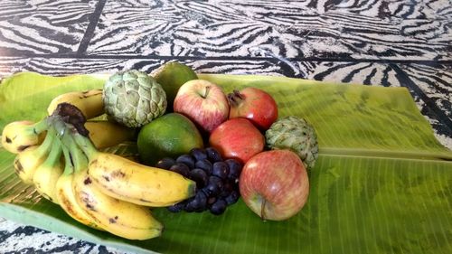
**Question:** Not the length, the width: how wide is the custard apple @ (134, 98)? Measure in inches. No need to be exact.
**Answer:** 3 in

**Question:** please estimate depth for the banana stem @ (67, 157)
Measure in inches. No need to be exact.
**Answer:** 29 in

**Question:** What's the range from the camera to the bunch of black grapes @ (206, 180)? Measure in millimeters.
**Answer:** 775 mm

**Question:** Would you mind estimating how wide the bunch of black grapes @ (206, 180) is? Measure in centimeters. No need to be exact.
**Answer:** 10 cm

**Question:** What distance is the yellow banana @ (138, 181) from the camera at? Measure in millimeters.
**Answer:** 715 mm

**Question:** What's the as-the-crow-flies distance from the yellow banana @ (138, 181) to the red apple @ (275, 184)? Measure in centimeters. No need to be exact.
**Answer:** 16 cm

